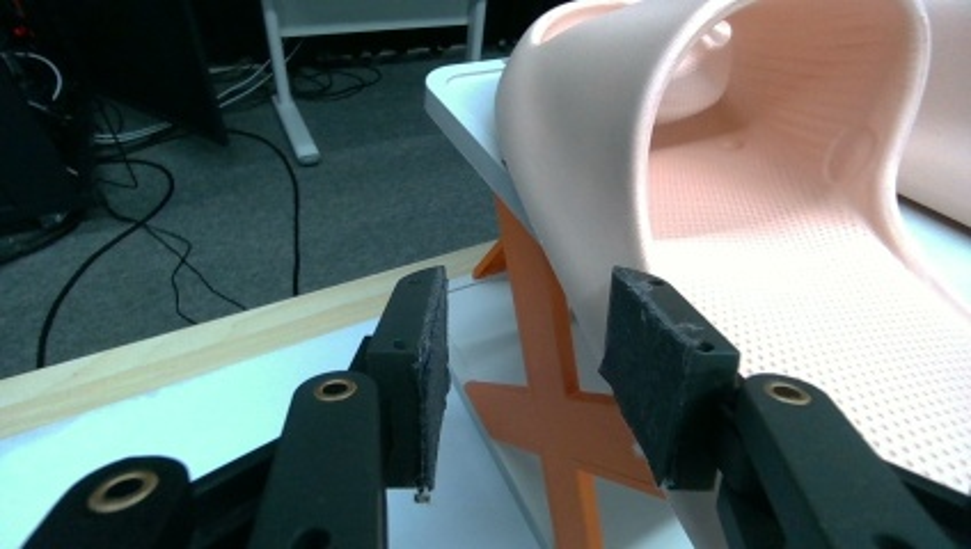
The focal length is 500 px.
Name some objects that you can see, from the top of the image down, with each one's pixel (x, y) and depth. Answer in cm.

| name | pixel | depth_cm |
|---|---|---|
| black computer monitor | [145, 56] | 129.1 |
| black cable | [321, 81] | 194.2 |
| orange folding stand | [578, 435] | 19.2 |

